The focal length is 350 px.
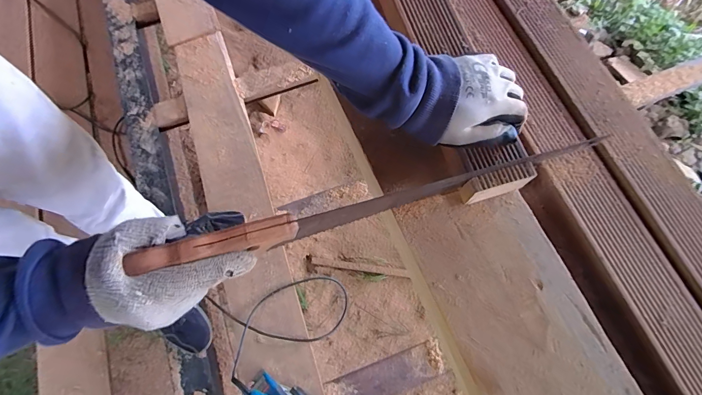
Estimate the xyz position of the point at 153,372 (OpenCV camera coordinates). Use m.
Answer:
(-0.979, 0.866, 1.727)

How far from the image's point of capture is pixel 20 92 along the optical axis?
0.460 m

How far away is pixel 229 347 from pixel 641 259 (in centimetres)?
109.4

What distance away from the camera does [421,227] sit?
39.7cm

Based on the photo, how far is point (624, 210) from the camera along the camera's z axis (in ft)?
1.338

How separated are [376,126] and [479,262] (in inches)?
7.86

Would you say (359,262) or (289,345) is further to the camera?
(359,262)

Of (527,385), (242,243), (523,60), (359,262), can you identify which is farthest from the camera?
(359,262)

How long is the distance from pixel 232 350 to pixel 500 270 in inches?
39.34

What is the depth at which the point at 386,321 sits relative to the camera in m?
1.794

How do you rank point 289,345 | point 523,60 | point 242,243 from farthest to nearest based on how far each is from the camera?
point 289,345 > point 523,60 > point 242,243

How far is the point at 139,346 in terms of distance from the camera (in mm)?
1722

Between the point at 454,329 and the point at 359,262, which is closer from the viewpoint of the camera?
the point at 454,329

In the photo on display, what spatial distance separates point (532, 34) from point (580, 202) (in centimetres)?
23.8

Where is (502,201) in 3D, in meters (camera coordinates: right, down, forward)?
(0.176, 0.005, 0.404)

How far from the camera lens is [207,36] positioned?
1.257 m

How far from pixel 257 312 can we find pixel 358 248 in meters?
1.017

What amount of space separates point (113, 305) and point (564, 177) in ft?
1.580

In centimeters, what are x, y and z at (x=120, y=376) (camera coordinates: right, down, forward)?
(-112.4, 87.2, 170.0)

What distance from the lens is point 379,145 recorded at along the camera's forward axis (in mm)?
430

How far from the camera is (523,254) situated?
1.265 feet

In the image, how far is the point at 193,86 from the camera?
119.4cm

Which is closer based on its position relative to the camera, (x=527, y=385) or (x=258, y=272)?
(x=527, y=385)
